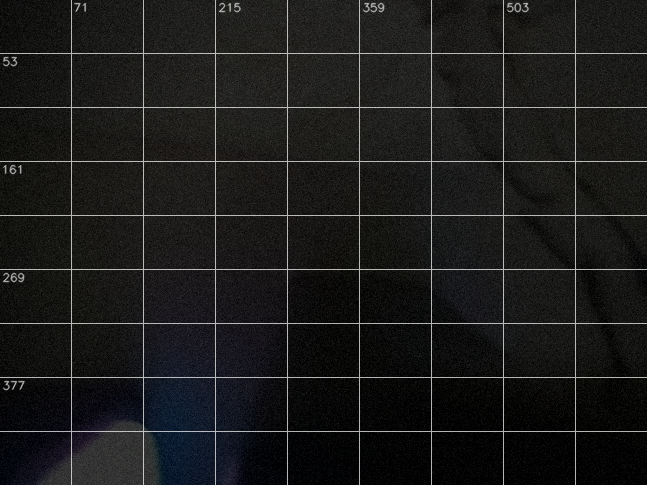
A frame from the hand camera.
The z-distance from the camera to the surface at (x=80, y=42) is 0.056 meters.
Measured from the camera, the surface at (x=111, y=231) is 0.058 meters away.
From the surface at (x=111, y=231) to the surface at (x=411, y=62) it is 0.044 meters.
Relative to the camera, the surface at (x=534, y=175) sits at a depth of 0.058 meters.
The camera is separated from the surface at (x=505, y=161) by 0.058 meters.
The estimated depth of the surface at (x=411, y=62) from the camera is 0.057 meters.
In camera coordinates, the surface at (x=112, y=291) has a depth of 0.059 meters.
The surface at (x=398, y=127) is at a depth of 0.057 meters.
